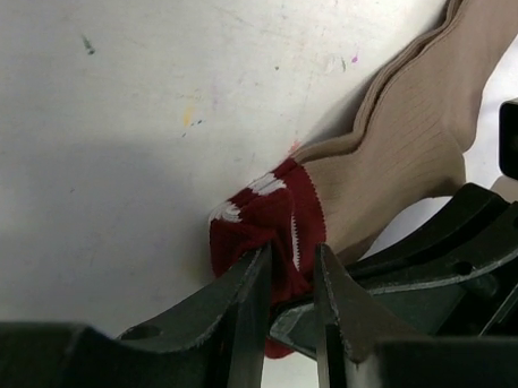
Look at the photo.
TCP to the sock located at <337, 192> along tool axis	3.6 centimetres
the sock located at <337, 192> lateral offset from jaws	right by 1.7 centimetres
